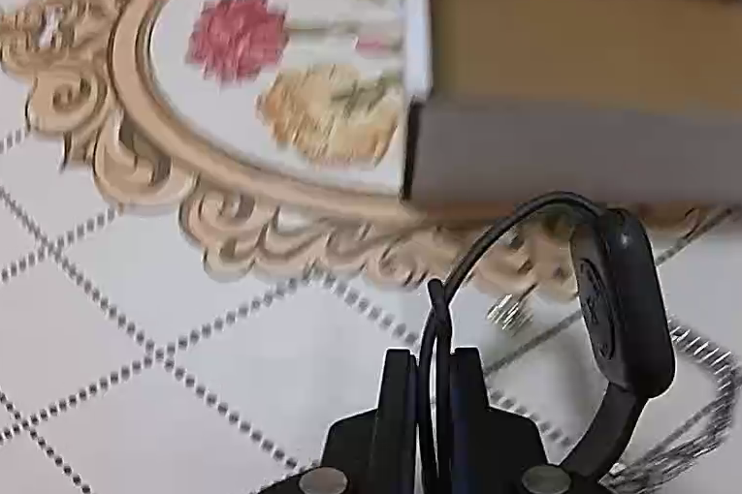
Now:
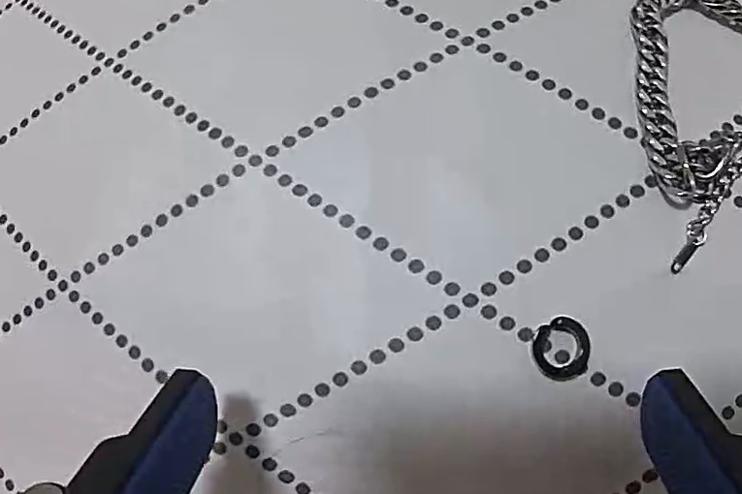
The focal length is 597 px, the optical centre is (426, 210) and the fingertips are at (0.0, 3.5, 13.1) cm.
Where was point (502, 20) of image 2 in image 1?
[500, 361]
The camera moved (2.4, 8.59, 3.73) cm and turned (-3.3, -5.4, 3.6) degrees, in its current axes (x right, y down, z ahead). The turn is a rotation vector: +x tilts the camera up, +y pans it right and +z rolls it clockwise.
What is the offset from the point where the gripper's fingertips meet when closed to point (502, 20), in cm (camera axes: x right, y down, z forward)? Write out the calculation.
In image 1: (500, 361)
Lens distortion: small
With the camera's turn undone = (500, 361) rotated by (3.3, 5.4, -3.6) degrees = (565, 320)
Parallax in y = 320 - 20 = 300 px
Pixels from centre = 320 - 210 = 110 px
Depth = (focal length * move down - pixels from centre * move ahead) / parallax = (597 * 8.59 - 110 * 3.73) / 300 = (5128.23 - 410.3) / 300 = 4717.93 / 300 = 15.7 cm
Right of the camera ≈ 2.1 cm
Down from the camera ≈ -5.2 cm
Offset = (right, down, depth) - fingertips = (2.1, -5.2, 15.7) - (0.0, 3.5, 13.1) = (2.1, -8.7, 2.6) cm
Between the fingers? no
